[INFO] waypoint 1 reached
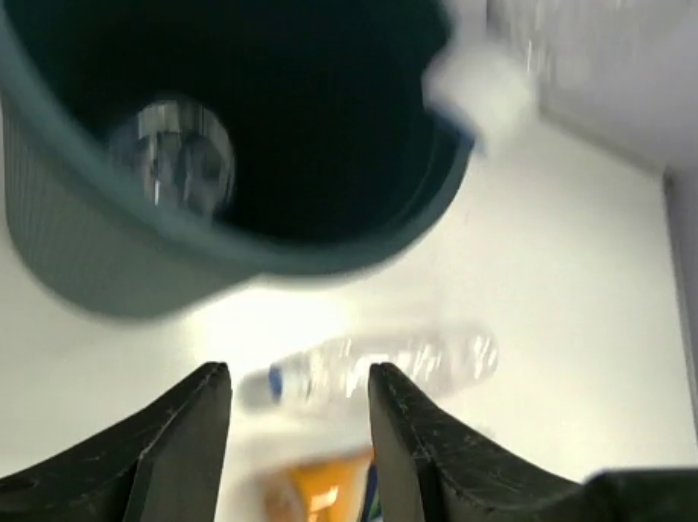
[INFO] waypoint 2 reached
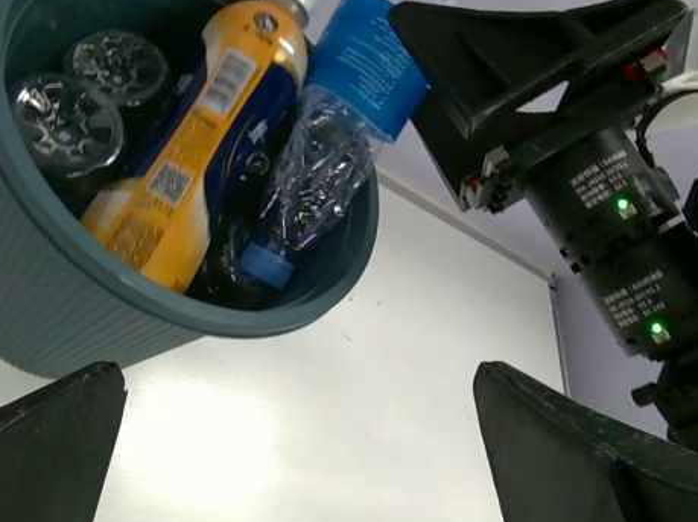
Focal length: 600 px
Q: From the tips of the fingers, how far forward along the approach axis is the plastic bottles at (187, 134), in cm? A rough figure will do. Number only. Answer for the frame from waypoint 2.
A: 18
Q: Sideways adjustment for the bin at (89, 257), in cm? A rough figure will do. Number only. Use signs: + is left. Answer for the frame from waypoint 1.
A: 11
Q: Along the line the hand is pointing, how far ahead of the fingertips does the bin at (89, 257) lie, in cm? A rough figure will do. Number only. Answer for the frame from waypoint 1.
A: 12
